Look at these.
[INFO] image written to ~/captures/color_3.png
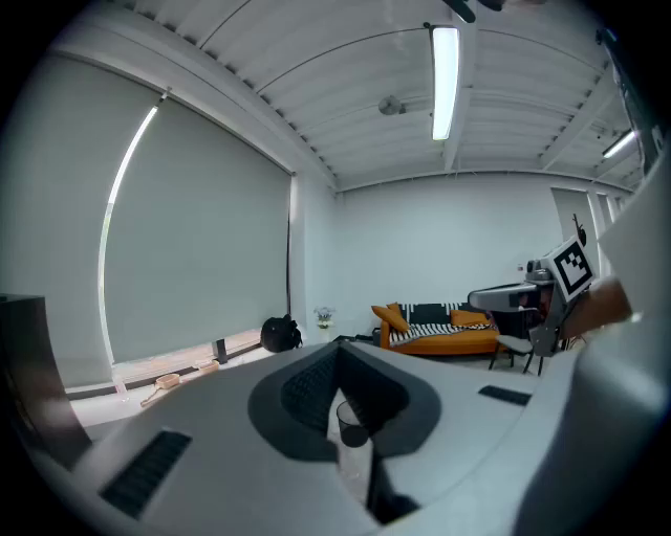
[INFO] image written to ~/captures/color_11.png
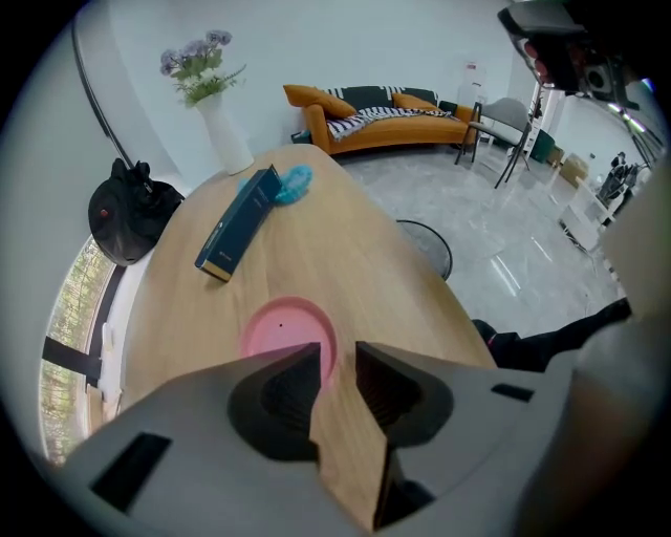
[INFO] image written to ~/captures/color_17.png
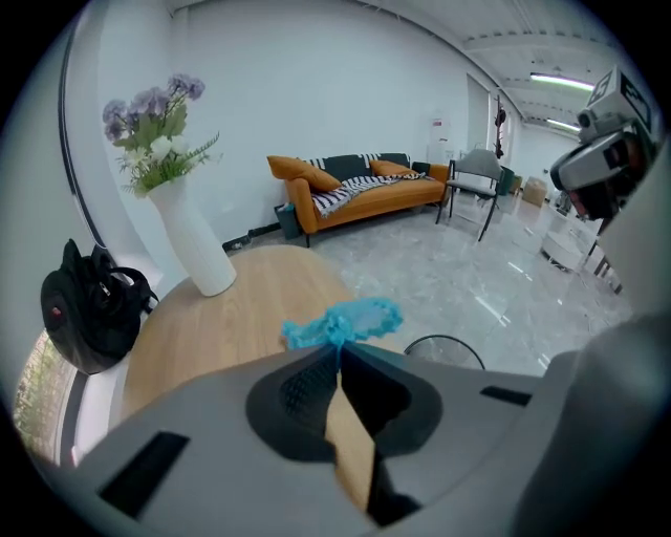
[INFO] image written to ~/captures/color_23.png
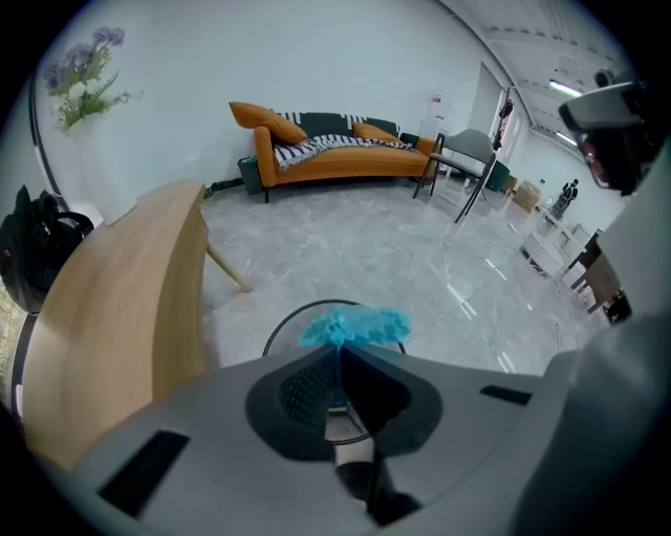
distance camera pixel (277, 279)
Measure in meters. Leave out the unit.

0.65

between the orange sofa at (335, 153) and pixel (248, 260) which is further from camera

orange sofa at (335, 153)

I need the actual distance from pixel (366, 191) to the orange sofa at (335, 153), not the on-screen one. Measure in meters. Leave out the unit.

0.46

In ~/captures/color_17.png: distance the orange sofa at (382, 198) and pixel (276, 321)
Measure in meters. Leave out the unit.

1.29

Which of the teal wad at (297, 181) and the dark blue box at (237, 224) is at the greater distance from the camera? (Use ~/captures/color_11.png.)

teal wad

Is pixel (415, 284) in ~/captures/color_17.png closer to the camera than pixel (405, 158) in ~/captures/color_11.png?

yes

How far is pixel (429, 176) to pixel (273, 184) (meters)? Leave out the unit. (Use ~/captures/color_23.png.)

1.62

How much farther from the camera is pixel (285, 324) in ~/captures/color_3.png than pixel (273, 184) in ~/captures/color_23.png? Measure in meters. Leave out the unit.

0.49

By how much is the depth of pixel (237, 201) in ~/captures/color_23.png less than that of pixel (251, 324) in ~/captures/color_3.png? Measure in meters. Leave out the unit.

0.25

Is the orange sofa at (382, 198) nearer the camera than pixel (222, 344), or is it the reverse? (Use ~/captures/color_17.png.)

pixel (222, 344)

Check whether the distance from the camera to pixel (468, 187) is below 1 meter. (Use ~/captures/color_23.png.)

no

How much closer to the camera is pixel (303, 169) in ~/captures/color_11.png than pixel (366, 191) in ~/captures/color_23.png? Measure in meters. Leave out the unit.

1.10

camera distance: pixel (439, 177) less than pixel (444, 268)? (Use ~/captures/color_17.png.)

no

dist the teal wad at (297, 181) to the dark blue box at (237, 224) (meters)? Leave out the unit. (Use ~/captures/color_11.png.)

0.12

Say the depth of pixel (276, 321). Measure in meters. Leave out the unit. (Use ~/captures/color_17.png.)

0.23

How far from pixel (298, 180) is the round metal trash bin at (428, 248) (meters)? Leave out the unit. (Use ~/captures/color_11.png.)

0.41

